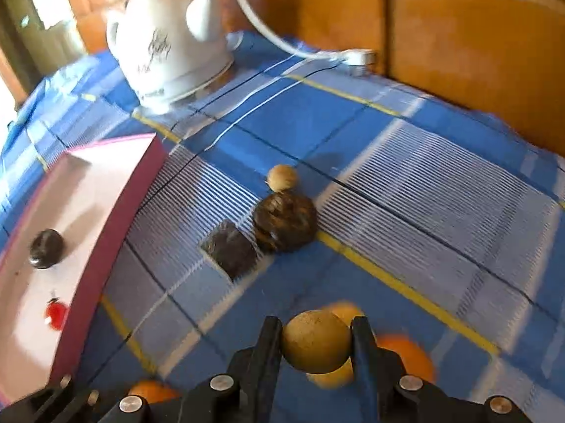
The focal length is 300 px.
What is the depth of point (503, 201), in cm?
21.6
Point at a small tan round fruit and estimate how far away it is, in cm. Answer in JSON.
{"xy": [317, 341], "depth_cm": 10.4}
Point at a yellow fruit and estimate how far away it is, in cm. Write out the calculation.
Pixel: (281, 178)
Endpoints: (267, 182), (296, 172)
Size in the image = √((296 - 267)² + (182 - 172)²) = 31 px
Physical size ≈ 2.3 cm
Depth = focal length · physical size / size in the image = 300 · 2.3 / 31 = 22.3 cm
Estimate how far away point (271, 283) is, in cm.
20.3
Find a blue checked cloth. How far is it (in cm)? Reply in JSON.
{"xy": [537, 290], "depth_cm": 17.6}
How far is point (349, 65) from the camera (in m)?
0.337
